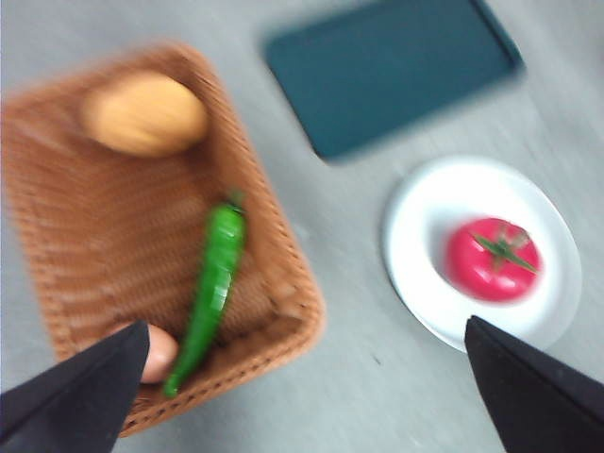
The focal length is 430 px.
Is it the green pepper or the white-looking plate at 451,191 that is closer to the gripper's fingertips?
green pepper
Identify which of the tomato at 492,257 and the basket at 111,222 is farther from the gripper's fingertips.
basket
